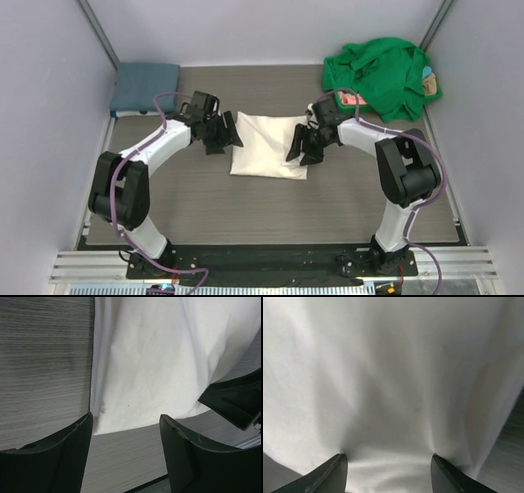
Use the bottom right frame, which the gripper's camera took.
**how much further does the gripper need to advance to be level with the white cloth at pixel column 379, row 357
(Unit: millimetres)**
24 millimetres

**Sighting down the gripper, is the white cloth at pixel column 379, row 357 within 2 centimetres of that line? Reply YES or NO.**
NO

